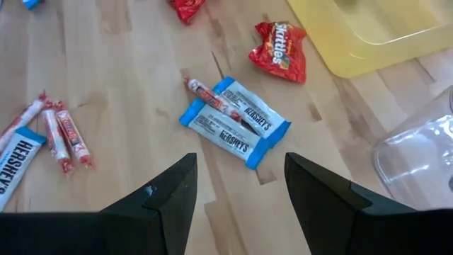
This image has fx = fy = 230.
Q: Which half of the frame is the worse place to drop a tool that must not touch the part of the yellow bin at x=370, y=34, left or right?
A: right
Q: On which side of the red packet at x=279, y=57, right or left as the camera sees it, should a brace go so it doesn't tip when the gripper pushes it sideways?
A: right
